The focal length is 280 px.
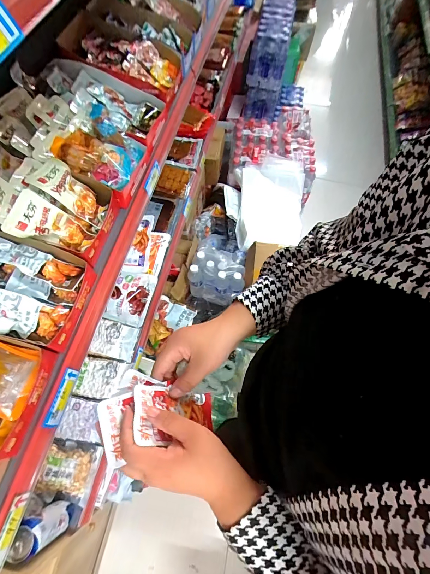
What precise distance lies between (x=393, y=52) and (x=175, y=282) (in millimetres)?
2316

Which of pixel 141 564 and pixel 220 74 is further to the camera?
pixel 220 74

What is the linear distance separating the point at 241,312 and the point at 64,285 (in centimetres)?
28.7

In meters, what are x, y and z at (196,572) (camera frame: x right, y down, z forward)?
(-0.073, 1.097, 1.064)

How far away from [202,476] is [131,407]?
0.343 ft

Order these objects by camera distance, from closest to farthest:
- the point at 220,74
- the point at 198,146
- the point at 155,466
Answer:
the point at 155,466 → the point at 198,146 → the point at 220,74

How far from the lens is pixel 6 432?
0.392 m

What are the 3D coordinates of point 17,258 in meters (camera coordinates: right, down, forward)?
(-0.321, -0.046, 0.449)

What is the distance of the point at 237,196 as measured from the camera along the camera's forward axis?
1.308 meters

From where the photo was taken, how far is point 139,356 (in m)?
0.843

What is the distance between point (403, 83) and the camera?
1793mm

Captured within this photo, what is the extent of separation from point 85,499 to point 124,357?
13.69 inches

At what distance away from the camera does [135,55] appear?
66.2 cm

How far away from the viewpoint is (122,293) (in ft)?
2.882

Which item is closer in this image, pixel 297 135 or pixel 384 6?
pixel 297 135

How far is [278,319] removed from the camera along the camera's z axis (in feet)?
1.280

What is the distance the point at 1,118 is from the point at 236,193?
942 millimetres

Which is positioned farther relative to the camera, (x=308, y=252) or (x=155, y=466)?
(x=308, y=252)

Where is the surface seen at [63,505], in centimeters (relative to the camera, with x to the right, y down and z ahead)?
(-35.5, 51.0, 64.6)

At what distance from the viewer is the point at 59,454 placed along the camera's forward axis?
2.273 ft

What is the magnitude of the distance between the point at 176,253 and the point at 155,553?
1184mm

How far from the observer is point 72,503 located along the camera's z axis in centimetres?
67.3

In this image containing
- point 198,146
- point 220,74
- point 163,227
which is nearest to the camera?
point 163,227
